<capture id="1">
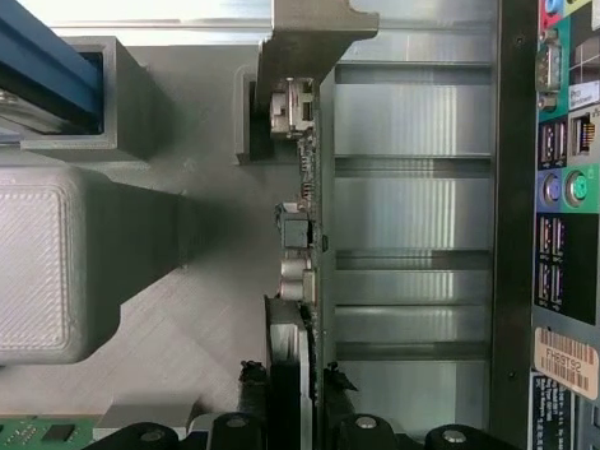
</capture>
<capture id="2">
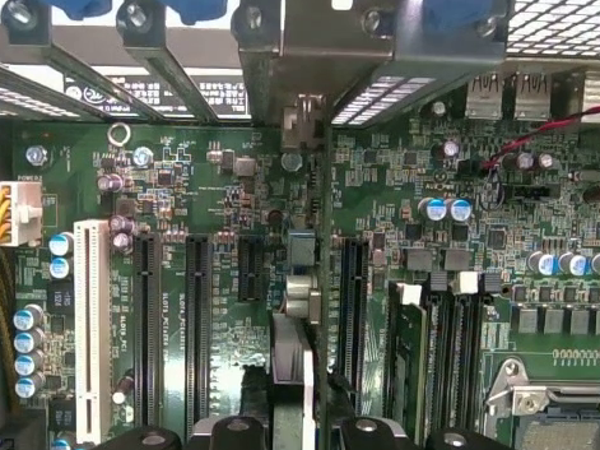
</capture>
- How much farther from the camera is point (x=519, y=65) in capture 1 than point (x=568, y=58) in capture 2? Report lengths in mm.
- 37mm
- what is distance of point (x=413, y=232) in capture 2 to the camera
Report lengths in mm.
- 202mm
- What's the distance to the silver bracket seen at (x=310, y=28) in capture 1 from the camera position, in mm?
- 104mm
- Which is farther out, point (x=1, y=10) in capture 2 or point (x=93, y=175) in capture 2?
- point (x=93, y=175) in capture 2
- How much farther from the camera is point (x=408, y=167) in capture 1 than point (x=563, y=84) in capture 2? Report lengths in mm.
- 34mm
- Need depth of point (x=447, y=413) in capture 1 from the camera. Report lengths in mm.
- 223mm
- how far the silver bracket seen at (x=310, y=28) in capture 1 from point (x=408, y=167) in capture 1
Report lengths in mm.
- 124mm
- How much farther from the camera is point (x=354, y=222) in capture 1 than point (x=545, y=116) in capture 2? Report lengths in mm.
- 30mm
